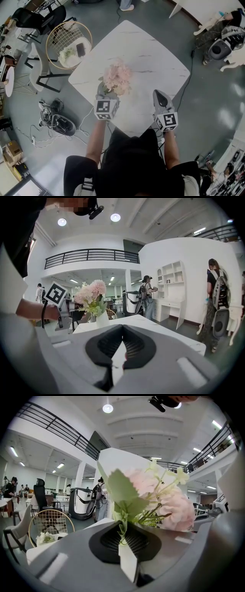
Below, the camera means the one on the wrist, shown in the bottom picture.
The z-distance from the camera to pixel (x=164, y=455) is 5.3 m.
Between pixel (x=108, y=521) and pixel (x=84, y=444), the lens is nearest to pixel (x=108, y=521).
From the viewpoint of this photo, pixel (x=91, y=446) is 2.8 m away.
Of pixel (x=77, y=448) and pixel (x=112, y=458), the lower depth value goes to pixel (x=77, y=448).
